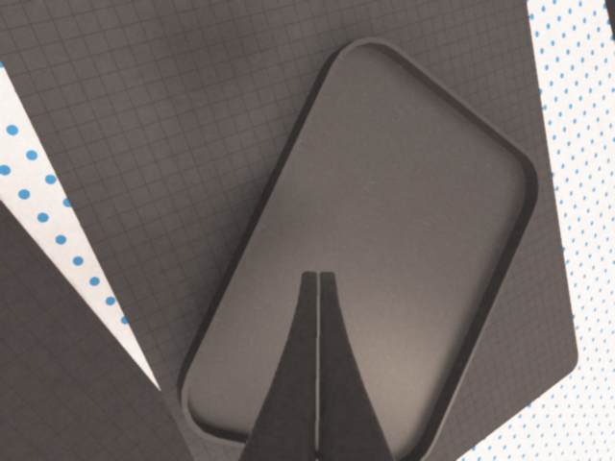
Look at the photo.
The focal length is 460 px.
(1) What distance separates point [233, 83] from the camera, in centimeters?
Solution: roughly 28.8 cm
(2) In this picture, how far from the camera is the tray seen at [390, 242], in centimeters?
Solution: roughly 35.5 cm
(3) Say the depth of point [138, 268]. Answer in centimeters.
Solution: roughly 28.0 cm
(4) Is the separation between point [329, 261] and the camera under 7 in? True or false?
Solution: false
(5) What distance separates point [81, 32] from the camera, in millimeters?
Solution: roughly 249 mm
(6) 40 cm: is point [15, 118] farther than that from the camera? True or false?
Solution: false
